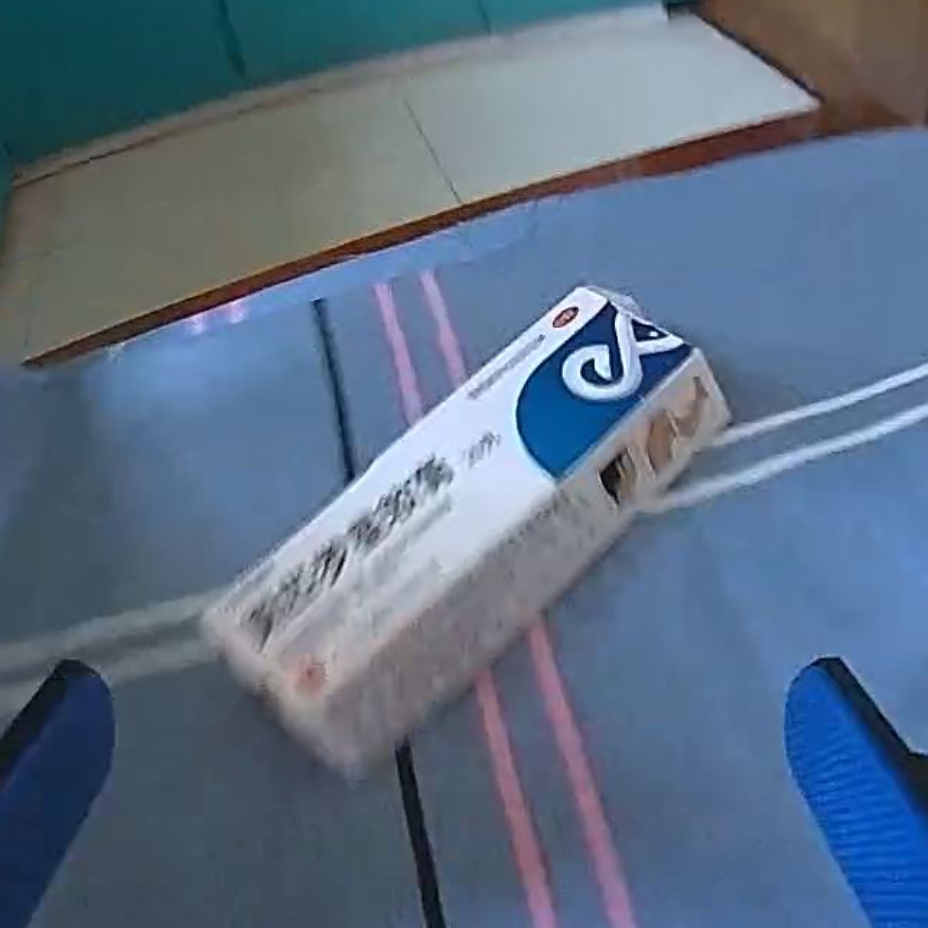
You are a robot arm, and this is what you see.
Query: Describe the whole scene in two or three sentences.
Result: A long white carton with a blue patch and dark printed text lies at an angle on a grey surface marked with pink, white and black lines. Two blue gripper fingers reach in from the lower left and lower right. Behind the surface there is a pale tiled area with a brown edge and a teal area beyond it.
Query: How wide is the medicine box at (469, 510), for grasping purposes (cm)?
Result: 5.7
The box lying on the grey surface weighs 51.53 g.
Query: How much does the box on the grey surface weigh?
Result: 51.53 g
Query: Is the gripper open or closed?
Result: It is open.
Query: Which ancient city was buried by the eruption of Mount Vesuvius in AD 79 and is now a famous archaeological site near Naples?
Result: The city was Pompeii.
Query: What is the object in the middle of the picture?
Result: It is a long printed box that looks like medicine packaging.
